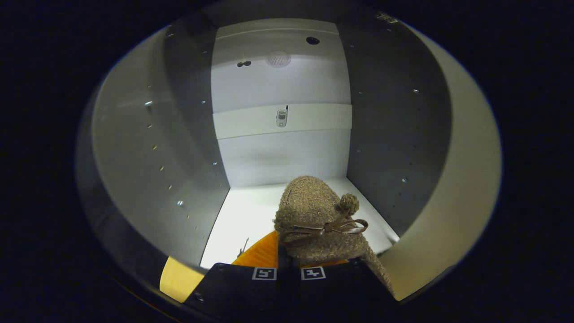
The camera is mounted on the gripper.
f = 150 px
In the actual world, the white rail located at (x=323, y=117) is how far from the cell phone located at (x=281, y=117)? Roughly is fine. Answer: roughly 10 centimetres
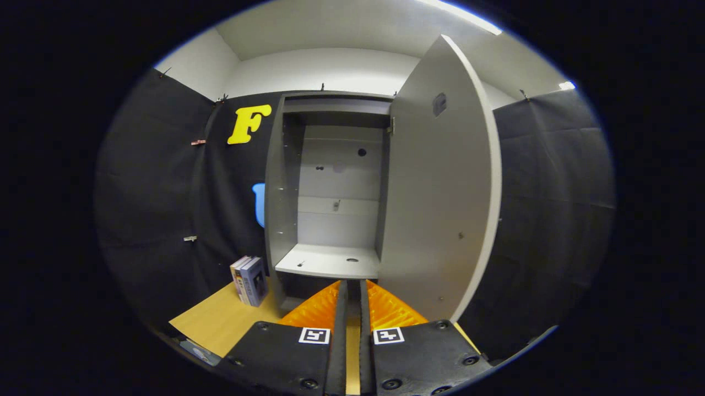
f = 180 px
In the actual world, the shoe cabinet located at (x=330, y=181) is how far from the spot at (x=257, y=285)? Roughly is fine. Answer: roughly 59 centimetres
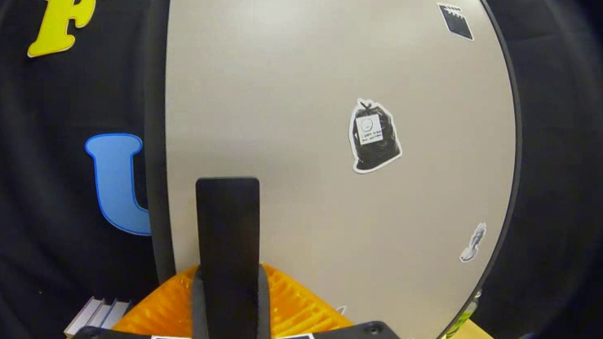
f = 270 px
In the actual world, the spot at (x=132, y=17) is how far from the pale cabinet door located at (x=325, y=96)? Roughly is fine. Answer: roughly 66 centimetres
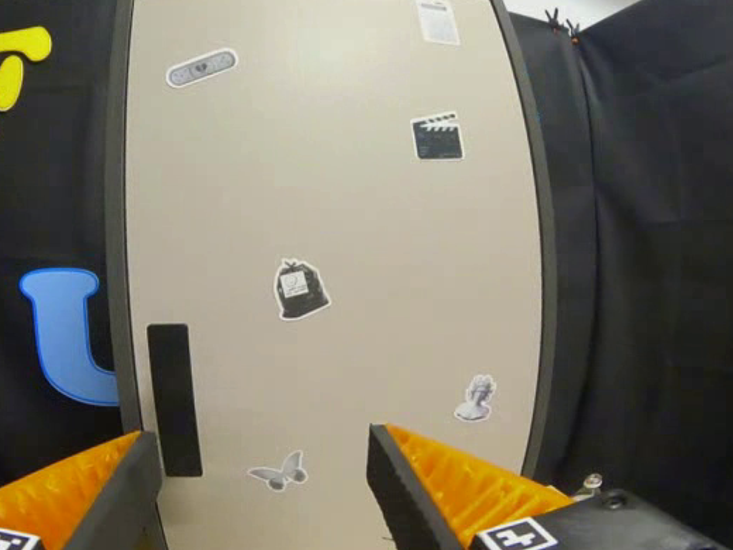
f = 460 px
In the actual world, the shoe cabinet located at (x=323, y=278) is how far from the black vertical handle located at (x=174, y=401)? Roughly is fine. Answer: roughly 15 centimetres
